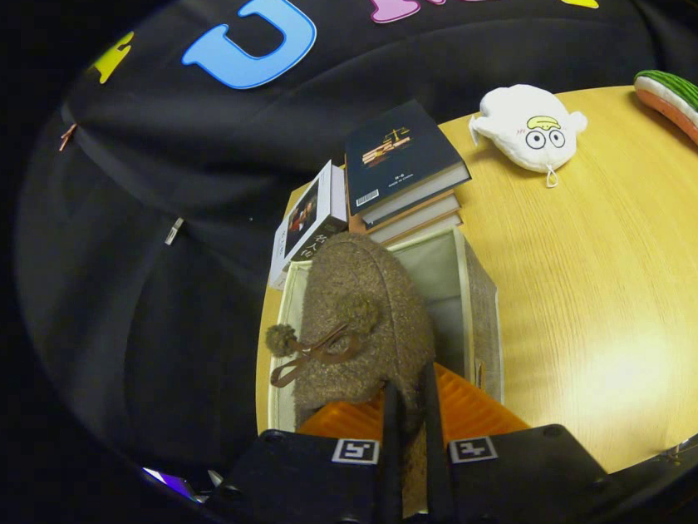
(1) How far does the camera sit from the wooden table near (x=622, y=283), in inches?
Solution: 8in or so.
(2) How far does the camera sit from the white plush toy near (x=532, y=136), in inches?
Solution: 11in or so.
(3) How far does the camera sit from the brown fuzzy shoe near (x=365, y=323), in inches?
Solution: 5in or so.
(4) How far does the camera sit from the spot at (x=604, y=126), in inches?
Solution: 11in or so.
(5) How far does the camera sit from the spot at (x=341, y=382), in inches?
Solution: 4in or so.
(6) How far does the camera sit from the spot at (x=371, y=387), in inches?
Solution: 4in or so.
